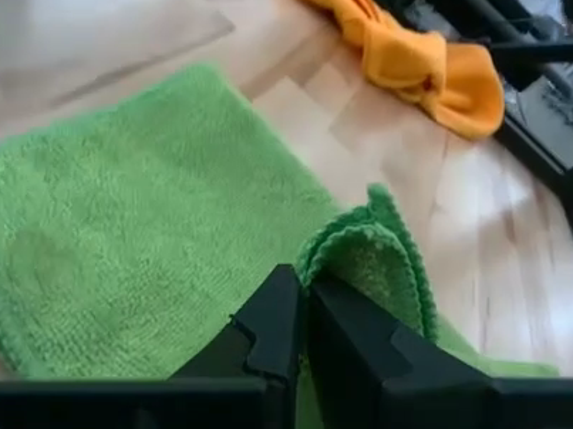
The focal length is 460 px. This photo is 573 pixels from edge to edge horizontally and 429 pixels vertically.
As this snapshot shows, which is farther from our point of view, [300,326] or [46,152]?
[46,152]

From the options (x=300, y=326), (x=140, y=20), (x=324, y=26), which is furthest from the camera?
(x=324, y=26)

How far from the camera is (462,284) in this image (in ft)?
0.92

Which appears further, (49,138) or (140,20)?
(140,20)

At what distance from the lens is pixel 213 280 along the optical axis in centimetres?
15.8

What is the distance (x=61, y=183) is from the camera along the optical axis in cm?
14.0

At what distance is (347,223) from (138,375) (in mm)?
73

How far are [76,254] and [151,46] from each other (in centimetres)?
13.4

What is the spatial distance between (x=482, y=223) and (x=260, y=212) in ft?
0.74

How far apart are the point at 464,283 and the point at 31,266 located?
0.790ft

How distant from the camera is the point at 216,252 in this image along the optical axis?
16.7 cm

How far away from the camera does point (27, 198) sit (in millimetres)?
130

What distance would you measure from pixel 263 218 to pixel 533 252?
293 mm

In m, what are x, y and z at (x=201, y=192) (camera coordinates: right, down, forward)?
(-0.034, -0.009, 0.182)

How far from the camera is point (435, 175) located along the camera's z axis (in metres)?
0.36

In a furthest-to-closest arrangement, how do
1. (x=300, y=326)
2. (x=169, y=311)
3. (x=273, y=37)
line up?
1. (x=273, y=37)
2. (x=169, y=311)
3. (x=300, y=326)

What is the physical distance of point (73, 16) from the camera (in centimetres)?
19.9

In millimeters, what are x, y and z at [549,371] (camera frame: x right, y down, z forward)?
(156, 93, 284)

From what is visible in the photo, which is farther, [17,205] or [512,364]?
[512,364]

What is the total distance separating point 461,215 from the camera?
34.2cm

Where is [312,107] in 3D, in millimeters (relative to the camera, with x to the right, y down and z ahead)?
(16, -69, 296)

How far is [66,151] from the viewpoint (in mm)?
149

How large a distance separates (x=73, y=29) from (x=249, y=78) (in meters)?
0.10
